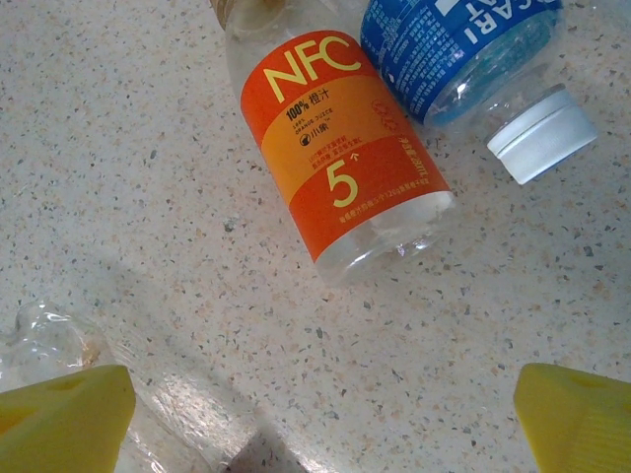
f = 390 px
Q1. After rotating the image a quarter turn to the left, would the blue-labelled bottle located at <454, 44> sit below or above the orange NFC bottle located at <344, 158>?
A1. Above

Q2. If you swept your gaze across the photo from one side edge to the other, which edge, right or left, should you start from to reach the blue-labelled bottle located at <454, 44> as late as possible?
A2. Left

